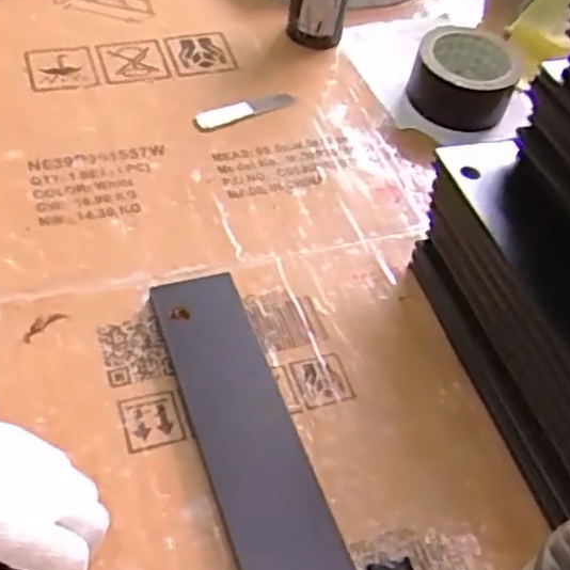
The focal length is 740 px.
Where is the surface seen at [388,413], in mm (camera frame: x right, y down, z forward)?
(68, 85, 489)

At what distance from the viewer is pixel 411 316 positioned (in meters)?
0.537

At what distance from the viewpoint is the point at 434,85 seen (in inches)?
24.76

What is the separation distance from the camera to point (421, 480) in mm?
459

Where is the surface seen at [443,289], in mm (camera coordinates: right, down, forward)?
(115, 3, 538)

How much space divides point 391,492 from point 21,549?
215 mm

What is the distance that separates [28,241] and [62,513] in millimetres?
242

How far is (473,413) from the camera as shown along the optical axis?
489 millimetres

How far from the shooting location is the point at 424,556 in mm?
428

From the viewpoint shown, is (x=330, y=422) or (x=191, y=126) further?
(x=191, y=126)

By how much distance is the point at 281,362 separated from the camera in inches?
19.76

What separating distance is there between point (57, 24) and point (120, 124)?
0.534ft

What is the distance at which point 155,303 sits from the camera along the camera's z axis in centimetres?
51.8

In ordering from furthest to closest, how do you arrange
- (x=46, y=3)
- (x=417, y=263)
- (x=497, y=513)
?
(x=46, y=3) → (x=417, y=263) → (x=497, y=513)

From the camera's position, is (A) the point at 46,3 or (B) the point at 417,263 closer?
(B) the point at 417,263

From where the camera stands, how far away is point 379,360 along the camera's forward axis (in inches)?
20.09

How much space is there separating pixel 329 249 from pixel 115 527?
0.256 metres

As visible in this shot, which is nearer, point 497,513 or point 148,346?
point 497,513

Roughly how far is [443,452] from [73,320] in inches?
10.32

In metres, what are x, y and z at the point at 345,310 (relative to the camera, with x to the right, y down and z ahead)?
(0.044, 0.018, 0.538)

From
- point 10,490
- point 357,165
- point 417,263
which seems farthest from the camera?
point 357,165

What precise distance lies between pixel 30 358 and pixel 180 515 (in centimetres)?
14.8

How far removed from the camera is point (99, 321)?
510 millimetres
